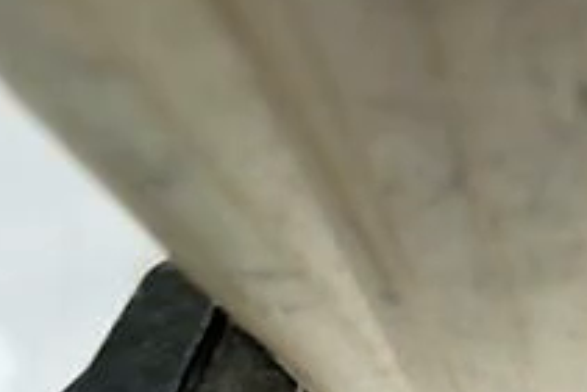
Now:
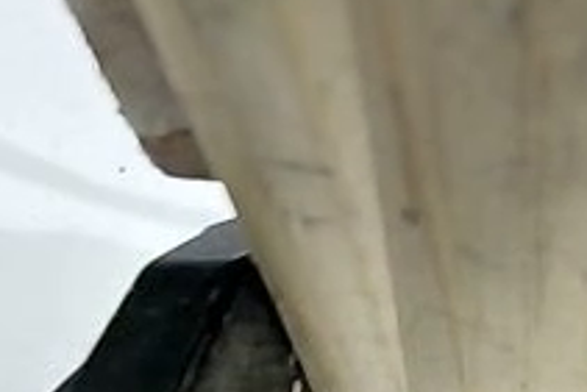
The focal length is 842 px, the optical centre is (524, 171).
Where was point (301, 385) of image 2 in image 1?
on the gripper
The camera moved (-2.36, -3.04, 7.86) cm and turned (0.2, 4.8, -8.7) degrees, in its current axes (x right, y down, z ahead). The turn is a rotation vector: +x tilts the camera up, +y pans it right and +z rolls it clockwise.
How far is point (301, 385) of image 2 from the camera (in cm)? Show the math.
In image 1: it moves with the camera, so can't triangulate
Depth by eye ≈ 7.9 cm
